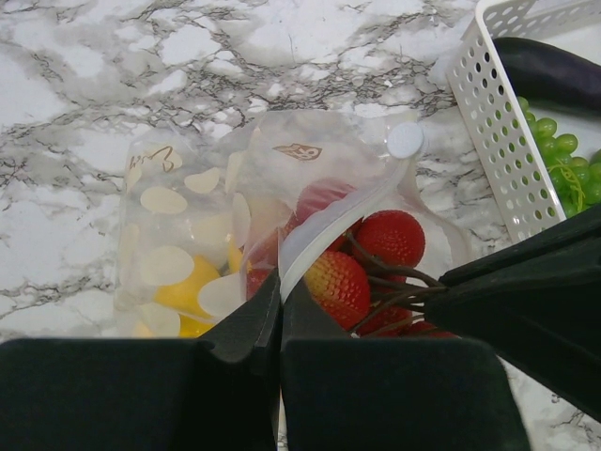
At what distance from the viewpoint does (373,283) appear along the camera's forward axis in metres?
0.175

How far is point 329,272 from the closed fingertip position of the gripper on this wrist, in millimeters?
19

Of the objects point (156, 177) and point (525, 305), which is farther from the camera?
point (156, 177)

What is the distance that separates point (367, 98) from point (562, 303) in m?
0.293

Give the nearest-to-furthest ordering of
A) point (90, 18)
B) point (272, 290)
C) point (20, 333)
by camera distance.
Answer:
1. point (272, 290)
2. point (20, 333)
3. point (90, 18)

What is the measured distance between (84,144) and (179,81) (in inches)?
4.30

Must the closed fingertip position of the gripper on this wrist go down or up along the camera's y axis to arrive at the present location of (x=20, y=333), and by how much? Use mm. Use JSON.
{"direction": "down", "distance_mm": 73}

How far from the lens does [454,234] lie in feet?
1.142

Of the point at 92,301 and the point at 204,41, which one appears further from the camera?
the point at 204,41

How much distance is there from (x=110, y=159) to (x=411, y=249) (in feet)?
0.965

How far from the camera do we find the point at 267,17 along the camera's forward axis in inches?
14.53

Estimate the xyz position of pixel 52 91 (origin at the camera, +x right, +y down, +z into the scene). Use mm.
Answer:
(-243, -134, 352)

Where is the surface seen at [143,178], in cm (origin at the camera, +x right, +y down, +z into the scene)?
(-14.6, -4.7, 33.3)

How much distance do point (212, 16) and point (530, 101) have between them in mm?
320

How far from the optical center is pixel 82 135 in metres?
0.348

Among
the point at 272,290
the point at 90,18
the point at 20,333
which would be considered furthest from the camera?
the point at 90,18

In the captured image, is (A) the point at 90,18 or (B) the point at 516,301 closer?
(B) the point at 516,301

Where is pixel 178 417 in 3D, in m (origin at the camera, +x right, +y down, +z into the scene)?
(-0.011, 0.016, 0.032)

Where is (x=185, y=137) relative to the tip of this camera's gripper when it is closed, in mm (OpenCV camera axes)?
(-106, -107, 202)

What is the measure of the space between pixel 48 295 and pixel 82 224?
2.76 inches

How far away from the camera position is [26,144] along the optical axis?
345mm

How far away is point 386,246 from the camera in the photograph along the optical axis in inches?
7.59

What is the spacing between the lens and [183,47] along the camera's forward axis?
36.2 cm

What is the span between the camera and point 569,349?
0.119 m

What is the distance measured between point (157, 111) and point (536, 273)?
13.59 inches

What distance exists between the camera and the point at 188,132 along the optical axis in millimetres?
352

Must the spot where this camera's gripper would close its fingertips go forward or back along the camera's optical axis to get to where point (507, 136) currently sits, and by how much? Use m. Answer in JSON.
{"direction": "forward", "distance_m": 0.150}
